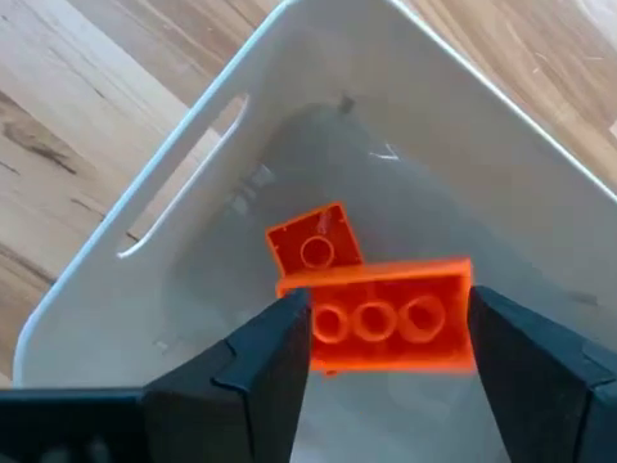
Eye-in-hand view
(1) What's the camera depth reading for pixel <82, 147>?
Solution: 0.183 metres
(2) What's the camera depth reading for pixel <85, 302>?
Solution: 0.121 metres
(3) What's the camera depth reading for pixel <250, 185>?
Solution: 0.189 metres
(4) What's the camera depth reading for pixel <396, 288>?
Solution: 0.122 metres
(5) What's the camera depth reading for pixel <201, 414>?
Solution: 0.048 metres
